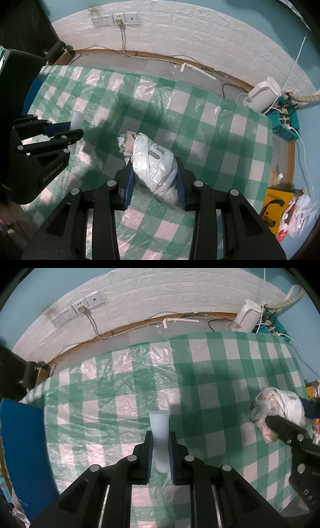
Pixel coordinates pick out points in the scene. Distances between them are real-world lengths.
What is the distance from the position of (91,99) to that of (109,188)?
0.20m

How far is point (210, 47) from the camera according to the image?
1.725 feet

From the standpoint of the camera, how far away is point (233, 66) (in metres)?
0.56

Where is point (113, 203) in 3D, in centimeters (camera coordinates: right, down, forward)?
(-2.4, 4.4, 6.1)

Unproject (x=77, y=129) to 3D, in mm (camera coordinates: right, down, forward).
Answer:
(-114, 0, 156)

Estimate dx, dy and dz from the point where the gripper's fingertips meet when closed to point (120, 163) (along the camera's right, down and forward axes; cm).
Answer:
(-5.6, 1.9, 6.0)

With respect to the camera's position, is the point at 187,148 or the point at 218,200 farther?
the point at 187,148

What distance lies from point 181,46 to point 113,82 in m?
0.60

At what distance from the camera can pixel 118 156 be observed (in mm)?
192

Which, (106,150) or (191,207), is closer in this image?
(191,207)

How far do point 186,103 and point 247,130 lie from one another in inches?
4.94

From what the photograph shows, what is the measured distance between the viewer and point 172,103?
0.20 m

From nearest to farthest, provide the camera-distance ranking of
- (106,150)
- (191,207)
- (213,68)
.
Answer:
(191,207)
(106,150)
(213,68)

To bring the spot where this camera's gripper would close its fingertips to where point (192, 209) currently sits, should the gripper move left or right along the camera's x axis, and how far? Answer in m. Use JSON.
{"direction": "right", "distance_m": 0.022}

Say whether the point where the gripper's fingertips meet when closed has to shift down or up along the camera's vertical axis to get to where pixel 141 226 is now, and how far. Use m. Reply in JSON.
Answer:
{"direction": "down", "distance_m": 0.120}

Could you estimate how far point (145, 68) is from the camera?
71.3 centimetres

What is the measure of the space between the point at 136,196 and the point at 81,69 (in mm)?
283

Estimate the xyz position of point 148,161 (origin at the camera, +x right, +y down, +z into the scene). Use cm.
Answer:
(-0.5, 2.5, 9.3)

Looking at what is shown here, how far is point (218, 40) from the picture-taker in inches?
17.96

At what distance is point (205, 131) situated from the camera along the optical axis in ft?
0.64

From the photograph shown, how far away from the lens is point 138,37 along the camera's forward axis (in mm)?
608

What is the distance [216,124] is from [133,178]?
6.55 inches

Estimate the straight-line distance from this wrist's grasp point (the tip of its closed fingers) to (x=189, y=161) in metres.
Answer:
0.08

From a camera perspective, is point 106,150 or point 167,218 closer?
point 167,218

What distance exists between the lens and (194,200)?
0.207ft

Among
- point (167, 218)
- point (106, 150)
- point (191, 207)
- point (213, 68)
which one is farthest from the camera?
point (213, 68)

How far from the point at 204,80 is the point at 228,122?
1.940 ft
